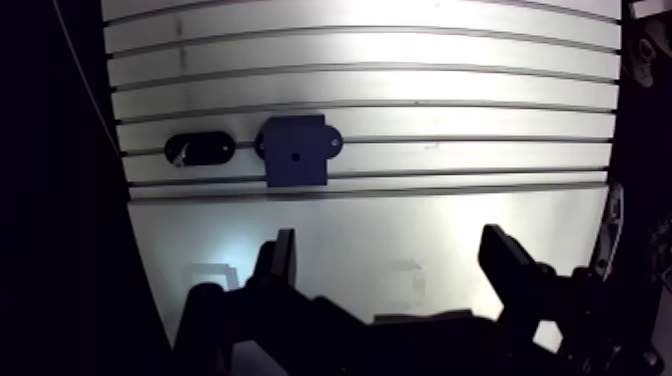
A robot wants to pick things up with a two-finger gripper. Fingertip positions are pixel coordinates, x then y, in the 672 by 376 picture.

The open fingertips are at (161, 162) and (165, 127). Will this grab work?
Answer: No

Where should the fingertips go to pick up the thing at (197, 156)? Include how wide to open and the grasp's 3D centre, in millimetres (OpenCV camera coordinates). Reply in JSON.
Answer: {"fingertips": [[183, 132], [184, 175]], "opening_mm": 61, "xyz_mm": [-188, -51, 500]}

